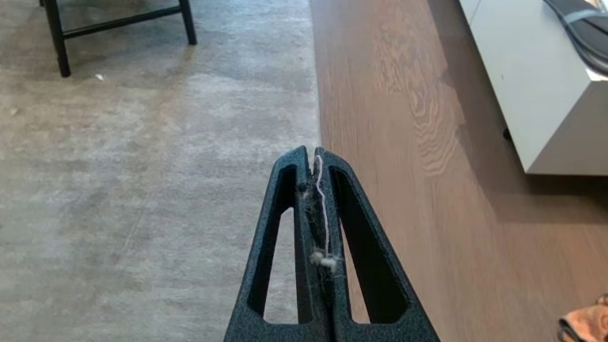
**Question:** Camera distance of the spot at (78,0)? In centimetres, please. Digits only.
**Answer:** 171.0

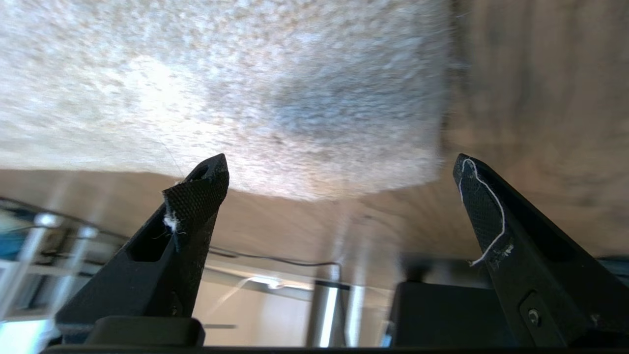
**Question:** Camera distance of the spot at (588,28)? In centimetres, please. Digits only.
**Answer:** 9.2

